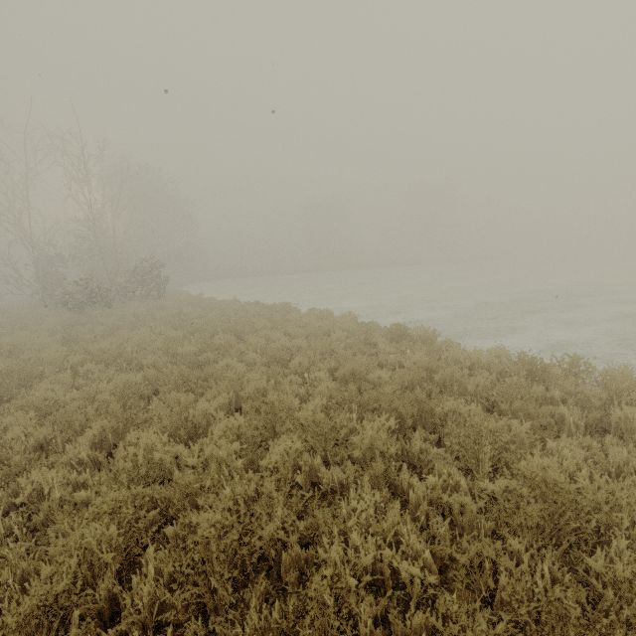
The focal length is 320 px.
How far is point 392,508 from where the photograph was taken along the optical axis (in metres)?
3.30

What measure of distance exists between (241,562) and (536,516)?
2.69 meters

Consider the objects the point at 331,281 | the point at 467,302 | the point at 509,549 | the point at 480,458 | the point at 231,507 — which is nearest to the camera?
the point at 509,549

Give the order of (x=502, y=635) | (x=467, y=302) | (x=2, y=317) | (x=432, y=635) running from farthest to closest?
(x=2, y=317) → (x=467, y=302) → (x=432, y=635) → (x=502, y=635)

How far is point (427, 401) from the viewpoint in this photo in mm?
5020

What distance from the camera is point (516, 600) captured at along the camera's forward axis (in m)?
2.44

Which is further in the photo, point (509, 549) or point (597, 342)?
point (597, 342)

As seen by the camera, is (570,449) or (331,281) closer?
(570,449)

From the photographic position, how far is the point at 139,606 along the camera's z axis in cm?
239

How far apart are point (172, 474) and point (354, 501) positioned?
2.54m

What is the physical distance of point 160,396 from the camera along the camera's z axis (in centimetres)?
627

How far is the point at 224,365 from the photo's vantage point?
7641 millimetres

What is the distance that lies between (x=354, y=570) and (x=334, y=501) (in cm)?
105

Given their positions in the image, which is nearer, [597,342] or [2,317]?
[597,342]

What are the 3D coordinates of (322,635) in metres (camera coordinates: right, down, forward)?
(0.03, 2.17, 2.17)

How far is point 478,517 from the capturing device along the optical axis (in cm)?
317

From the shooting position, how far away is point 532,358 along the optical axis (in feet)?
19.6

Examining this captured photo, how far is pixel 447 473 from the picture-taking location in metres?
3.77

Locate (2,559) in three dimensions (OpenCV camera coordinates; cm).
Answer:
(-283, 217, 285)

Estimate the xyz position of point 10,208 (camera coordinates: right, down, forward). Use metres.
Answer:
(-21.44, -7.66, 22.17)

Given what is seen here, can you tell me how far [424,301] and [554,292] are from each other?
6.91m
